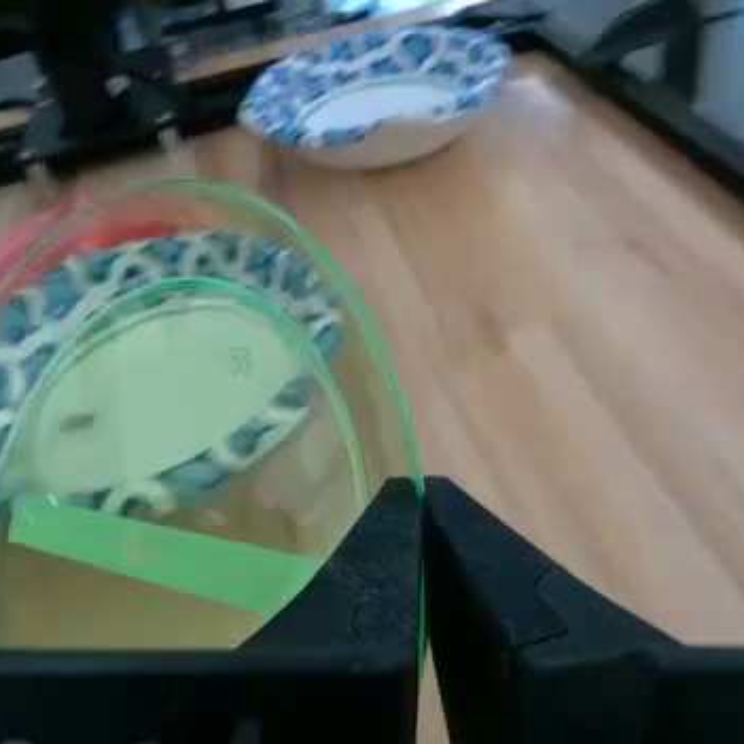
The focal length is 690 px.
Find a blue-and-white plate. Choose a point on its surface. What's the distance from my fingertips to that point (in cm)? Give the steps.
Where the fingertips would meet: pixel (425, 503), depth: about 10.9 cm
Blue-and-white plate: pixel (372, 98), depth: about 52.3 cm
Ahead = object depth - fingertip depth = 52.3 - 10.9 = 41.4 cm
Right of the fingertips: about 0.0 cm
Down from the fingertips: about -23.8 cm
Total distance = sqrt(ahead^2 + right^2 + down^2) = sqrt(41.4^2 + 0.0^2 + (-23.8)^2) = 47.8 cm
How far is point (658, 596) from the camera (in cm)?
22.3
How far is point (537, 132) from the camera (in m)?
0.468
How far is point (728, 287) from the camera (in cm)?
32.5
